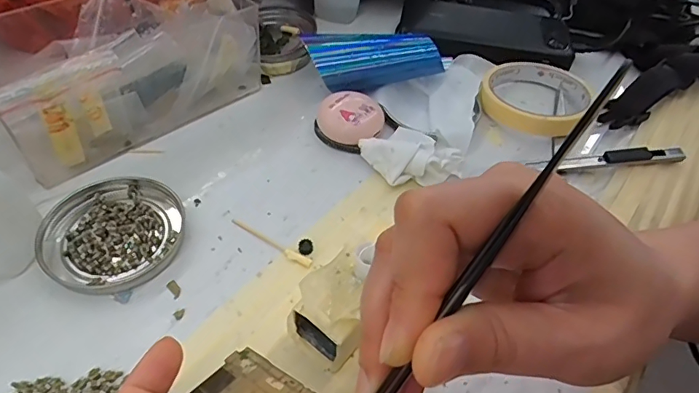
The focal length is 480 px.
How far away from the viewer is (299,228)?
0.996ft

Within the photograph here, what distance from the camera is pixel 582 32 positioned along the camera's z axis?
1.605ft

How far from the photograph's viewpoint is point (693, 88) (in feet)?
1.366

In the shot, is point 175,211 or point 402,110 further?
point 402,110

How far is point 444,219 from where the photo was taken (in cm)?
12.4

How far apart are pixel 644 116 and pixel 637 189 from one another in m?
0.091

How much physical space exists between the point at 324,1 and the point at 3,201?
12.93 inches

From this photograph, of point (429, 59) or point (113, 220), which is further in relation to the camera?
point (429, 59)

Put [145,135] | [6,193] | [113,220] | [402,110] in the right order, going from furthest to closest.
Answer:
[402,110], [145,135], [113,220], [6,193]

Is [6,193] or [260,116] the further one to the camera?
[260,116]

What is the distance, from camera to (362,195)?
321mm

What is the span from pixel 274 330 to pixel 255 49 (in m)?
0.217

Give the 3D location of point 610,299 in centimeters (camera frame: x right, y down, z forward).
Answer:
(7.7, 3.0, 14.1)

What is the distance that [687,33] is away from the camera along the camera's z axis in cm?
48.4

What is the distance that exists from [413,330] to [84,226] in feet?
0.782

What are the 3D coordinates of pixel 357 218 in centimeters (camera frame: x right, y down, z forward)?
(0.4, 1.2, 27.1)

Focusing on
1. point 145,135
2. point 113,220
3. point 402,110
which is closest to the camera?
point 113,220

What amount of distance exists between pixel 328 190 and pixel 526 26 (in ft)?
0.911

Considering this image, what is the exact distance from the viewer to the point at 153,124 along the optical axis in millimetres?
343

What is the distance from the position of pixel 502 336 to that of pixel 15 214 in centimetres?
26.0

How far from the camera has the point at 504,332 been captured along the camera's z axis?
13.0cm

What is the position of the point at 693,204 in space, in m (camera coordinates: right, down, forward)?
(0.247, 0.005, 0.346)

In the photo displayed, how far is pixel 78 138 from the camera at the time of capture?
30.4 centimetres
